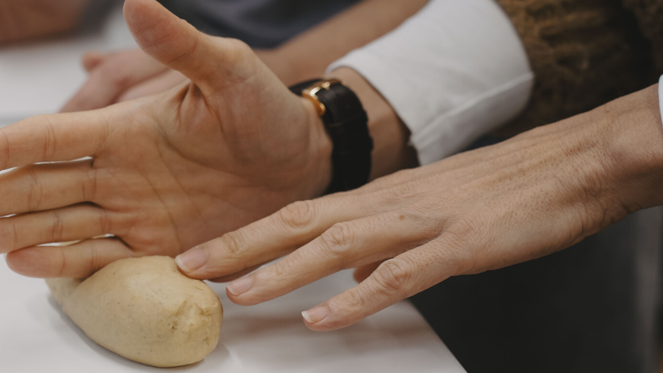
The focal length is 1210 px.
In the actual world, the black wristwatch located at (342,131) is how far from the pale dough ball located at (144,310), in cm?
15.2 cm
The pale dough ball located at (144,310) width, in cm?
4.5 cm
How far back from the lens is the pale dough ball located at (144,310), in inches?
19.7 in
